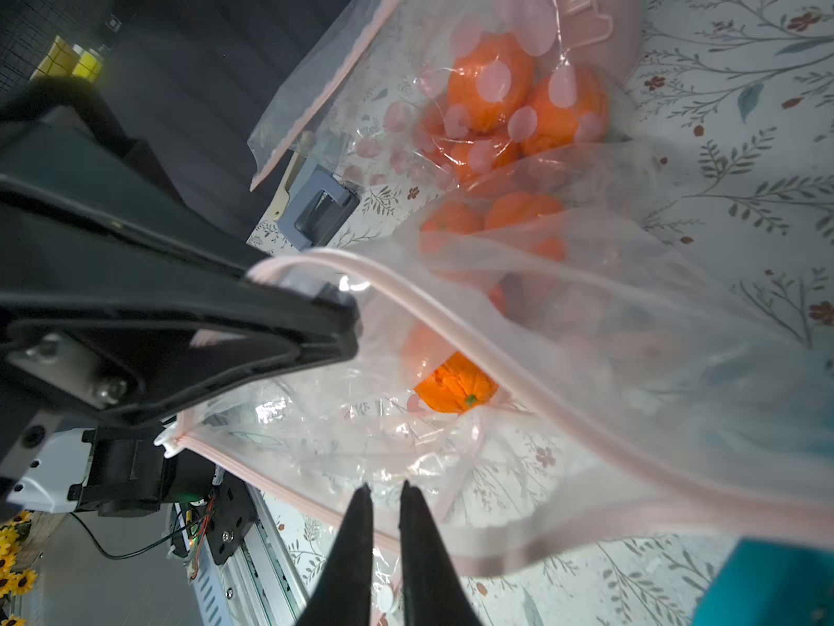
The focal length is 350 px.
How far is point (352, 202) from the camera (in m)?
0.477
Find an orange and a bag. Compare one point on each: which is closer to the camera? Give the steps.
Orange: at (501, 48), depth ≈ 27.1 cm
Bag: at (431, 89), depth ≈ 31.4 cm
Compare the depths: 27.1 < 31.4
Closer: orange
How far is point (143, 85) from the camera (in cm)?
48.3
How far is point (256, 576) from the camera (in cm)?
37.4
